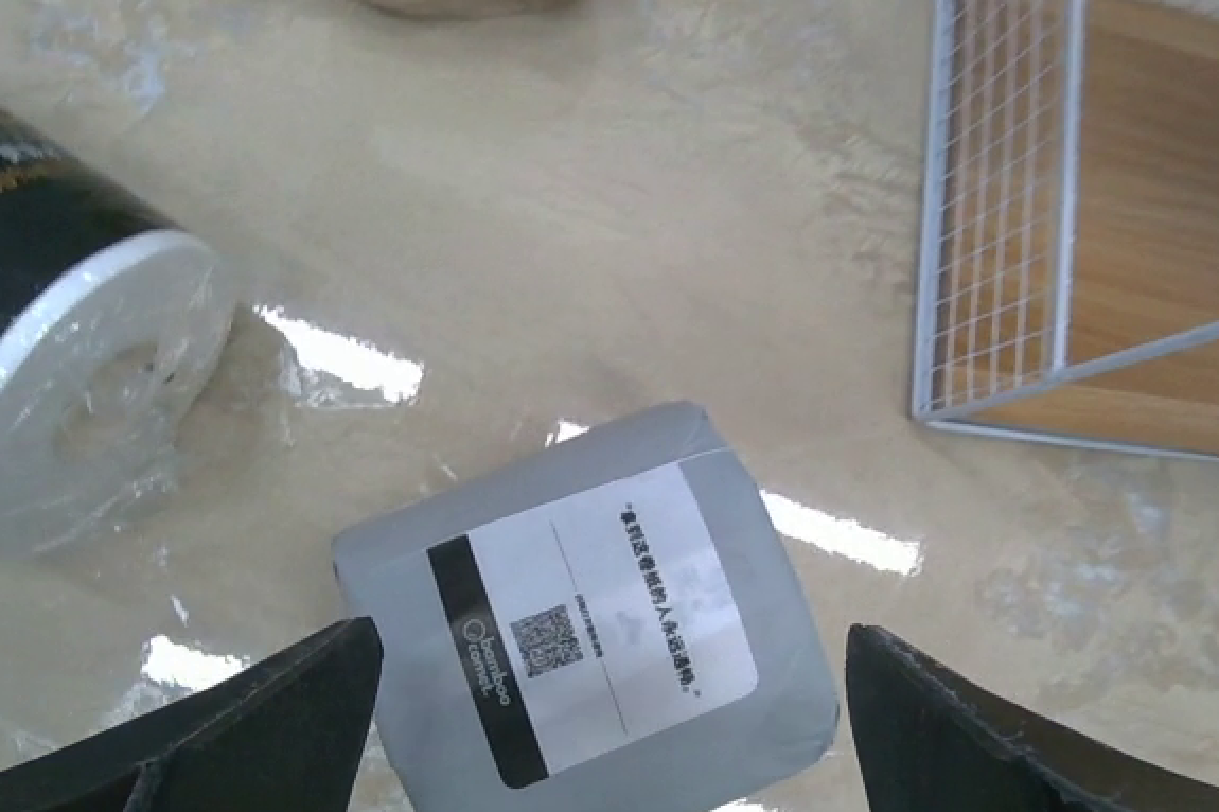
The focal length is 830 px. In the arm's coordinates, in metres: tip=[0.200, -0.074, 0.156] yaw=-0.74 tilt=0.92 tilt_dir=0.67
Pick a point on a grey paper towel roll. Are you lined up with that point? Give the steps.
Grey paper towel roll: at (588, 668)
Spot straight below the gripper: (573, 631)
Offset right in the picture: about 0.004 m
Offset up in the picture: about -0.009 m
Picture right, in the arm's axes = (cos(yaw), sin(yaw)) = (cos(-0.74), sin(-0.74)) = (0.738, -0.674)
Picture up, in the arm's axes = (-sin(yaw), cos(yaw)) = (0.674, 0.738)
Move = offset right * picture right + offset up * picture up = 0.004 * (0.738, -0.674) + (-0.009) * (0.674, 0.738) = (-0.003, -0.009) m
New position = tip + move = (0.200, -0.074) + (-0.003, -0.009) = (0.197, -0.083) m
Distance to move = sqrt((-0.003)^2 + (-0.009)^2) = 0.009 m
Lined up (within 0.02 m)? 0.009 < 0.02, so yes
